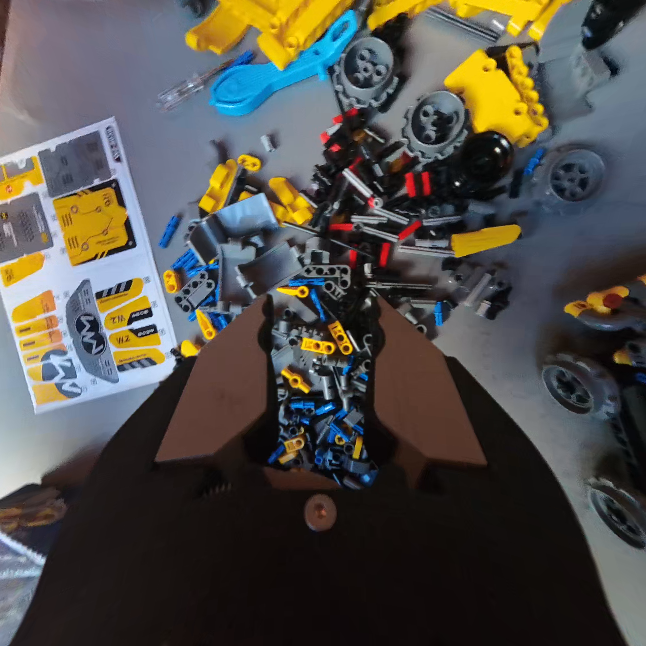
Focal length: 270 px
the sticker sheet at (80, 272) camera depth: 0.203m.
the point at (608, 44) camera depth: 0.163m.
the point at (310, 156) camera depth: 0.184m.
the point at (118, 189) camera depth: 0.197m.
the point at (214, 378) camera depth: 0.083m.
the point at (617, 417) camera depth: 0.152m.
